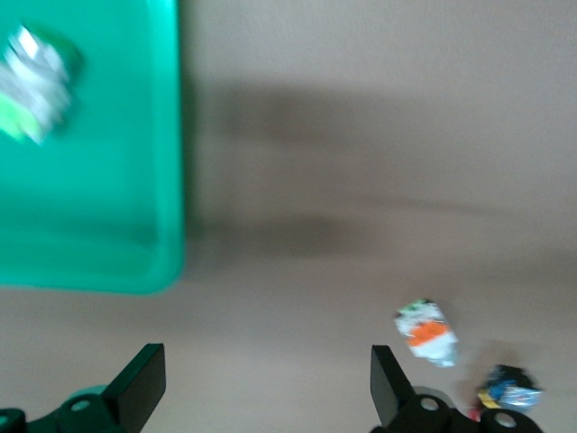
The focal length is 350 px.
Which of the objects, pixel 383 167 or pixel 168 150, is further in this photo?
pixel 383 167

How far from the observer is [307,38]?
22.1 centimetres

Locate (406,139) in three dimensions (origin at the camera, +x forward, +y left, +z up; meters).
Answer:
(0.252, -0.083, 0.059)

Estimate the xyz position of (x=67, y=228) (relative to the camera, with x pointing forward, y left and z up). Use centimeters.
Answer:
(27.9, 18.1, -0.7)

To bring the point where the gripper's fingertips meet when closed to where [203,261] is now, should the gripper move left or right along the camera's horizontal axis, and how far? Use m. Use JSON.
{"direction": "left", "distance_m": 0.064}

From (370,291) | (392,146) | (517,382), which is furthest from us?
(517,382)

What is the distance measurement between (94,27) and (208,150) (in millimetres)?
101

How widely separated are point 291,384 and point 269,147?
0.25 metres

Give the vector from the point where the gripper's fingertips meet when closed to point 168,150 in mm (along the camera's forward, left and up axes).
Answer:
(58, 68, 107)

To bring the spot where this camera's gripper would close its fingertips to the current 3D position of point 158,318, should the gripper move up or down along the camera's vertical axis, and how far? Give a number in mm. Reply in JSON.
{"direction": "down", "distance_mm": 29}

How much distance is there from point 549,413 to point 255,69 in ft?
1.59

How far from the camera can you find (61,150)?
25.1cm

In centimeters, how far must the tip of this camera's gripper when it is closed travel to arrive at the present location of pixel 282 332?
17.4

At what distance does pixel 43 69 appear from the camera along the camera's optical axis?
0.685ft

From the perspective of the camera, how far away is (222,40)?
0.22 metres

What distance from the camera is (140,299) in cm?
31.2

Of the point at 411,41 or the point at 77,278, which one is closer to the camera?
the point at 411,41

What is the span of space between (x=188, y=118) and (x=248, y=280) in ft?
0.47

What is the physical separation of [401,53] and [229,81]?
11.4cm

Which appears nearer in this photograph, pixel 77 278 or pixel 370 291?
pixel 77 278

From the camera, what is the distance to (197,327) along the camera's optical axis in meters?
0.33

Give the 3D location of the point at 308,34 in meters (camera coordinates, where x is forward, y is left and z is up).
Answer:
(0.220, -0.011, 0.118)

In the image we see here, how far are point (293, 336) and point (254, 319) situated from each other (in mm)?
43

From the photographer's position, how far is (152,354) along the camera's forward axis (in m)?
0.14

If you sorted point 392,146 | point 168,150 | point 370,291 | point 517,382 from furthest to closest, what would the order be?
point 517,382 → point 370,291 → point 392,146 → point 168,150

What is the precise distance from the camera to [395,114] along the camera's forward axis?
24.4 centimetres

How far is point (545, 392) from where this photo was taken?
38.3 centimetres
